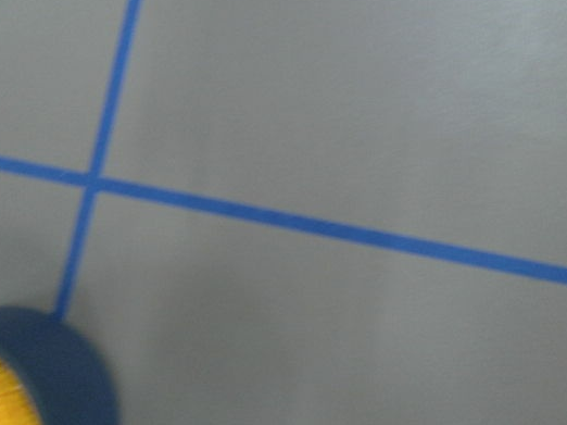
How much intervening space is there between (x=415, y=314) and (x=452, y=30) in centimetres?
19.7

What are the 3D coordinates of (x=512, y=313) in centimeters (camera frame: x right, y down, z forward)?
(14.8, 6.5, 32.6)

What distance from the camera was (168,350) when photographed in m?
0.33

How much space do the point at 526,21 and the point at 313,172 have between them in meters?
0.18

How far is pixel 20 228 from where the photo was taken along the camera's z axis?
34.2 cm

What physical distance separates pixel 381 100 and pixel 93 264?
0.741ft

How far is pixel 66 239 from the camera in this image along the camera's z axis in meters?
0.34

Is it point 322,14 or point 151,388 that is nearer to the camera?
point 151,388

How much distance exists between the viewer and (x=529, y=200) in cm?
33.3

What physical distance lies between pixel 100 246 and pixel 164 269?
0.05 meters

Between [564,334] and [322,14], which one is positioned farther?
[322,14]

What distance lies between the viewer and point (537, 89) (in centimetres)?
34.0

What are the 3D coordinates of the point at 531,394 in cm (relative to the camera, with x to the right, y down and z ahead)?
(15.7, 11.5, 32.1)

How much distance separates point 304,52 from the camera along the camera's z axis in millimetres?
349

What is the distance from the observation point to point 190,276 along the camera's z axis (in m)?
0.34

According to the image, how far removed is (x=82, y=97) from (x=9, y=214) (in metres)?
0.10

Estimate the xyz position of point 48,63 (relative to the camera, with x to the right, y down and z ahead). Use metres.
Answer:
(-0.168, -0.107, 0.354)

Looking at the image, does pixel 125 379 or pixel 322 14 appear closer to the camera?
pixel 125 379

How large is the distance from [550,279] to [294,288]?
16.6 centimetres

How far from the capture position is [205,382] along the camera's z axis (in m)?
0.33

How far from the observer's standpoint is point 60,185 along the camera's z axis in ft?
1.13
